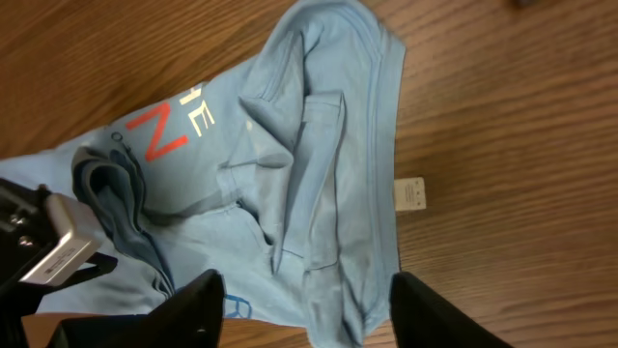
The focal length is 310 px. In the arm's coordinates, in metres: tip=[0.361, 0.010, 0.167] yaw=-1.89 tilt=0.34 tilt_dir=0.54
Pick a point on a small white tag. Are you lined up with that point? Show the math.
Small white tag: pixel (410, 201)
Where the gripper would land: (361, 172)
Error right in the picture ≈ 0.041 m
Error up in the picture ≈ -0.021 m
Picture right, in the arm's axes = (cos(yaw), sin(yaw)) = (cos(-1.89), sin(-1.89)) = (-0.314, -0.949)
Picture up, in the arm's axes = (-sin(yaw), cos(yaw)) = (0.949, -0.314)
Move = error right × picture right + error up × picture up = 0.041 × (-0.314, -0.949) + (-0.021) × (0.949, -0.314) = (-0.033, -0.032) m
Target = tip + move = (0.361, 0.010) + (-0.033, -0.032) = (0.328, -0.022) m
Distance to move = √((-0.033)² + (-0.032)²) = 0.046 m
Lined up (within 0.02 m)? 0.046 ≥ 0.02, so no
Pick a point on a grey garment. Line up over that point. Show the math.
Grey garment: pixel (233, 182)
Where the gripper would land: (361, 172)
Error right in the picture ≈ -0.112 m
Error up in the picture ≈ -0.013 m
Picture right, in the arm's axes = (cos(yaw), sin(yaw)) = (cos(-1.89), sin(-1.89)) = (-0.314, -0.949)
Picture up, in the arm's axes = (-sin(yaw), cos(yaw)) = (0.949, -0.314)
Move = error right × picture right + error up × picture up = -0.112 × (-0.314, -0.949) + (-0.013) × (0.949, -0.314) = (0.023, 0.110) m
Target = tip + move = (0.361, 0.010) + (0.023, 0.110) = (0.384, 0.120) m
Distance to move = √(0.023² + 0.110²) = 0.112 m
Lined up to begin with (within 0.02 m)? 0.112 ≥ 0.02, so no
